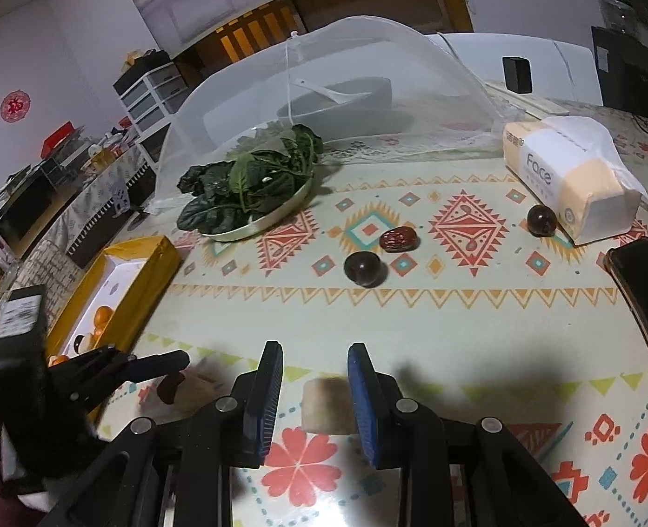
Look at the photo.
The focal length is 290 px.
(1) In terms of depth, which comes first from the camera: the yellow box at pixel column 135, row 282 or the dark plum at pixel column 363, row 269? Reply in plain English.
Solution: Comparing the yellow box at pixel column 135, row 282 and the dark plum at pixel column 363, row 269, the smaller distance from the camera belongs to the dark plum.
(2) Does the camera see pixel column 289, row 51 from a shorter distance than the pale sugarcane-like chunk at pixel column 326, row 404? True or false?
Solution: False.
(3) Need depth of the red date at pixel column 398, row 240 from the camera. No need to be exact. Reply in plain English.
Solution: From the viewpoint of this photo, the red date at pixel column 398, row 240 is 228 mm away.
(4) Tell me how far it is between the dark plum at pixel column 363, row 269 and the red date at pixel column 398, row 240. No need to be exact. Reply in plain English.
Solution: The straight-line distance between the dark plum at pixel column 363, row 269 and the red date at pixel column 398, row 240 is 42 mm.
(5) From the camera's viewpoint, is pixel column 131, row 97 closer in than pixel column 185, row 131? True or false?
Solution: False.
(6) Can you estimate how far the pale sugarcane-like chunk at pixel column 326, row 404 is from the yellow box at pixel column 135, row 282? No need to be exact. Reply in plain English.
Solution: As the crow flies, the yellow box at pixel column 135, row 282 to the pale sugarcane-like chunk at pixel column 326, row 404 is 280 mm.
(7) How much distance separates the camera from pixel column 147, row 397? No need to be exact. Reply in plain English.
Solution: The camera's distance to pixel column 147, row 397 comes out to 214 mm.
